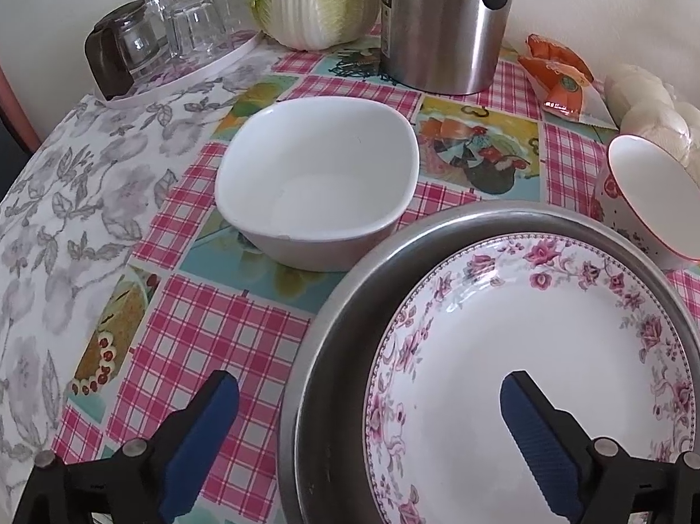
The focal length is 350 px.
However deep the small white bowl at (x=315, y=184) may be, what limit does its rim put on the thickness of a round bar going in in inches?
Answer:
4.1
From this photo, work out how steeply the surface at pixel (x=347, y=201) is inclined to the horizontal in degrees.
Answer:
0
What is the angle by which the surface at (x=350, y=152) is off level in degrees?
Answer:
88
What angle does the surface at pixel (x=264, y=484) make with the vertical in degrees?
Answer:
90
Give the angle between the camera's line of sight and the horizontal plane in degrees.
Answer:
61
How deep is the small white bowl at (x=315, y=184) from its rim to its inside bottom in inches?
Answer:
2.3
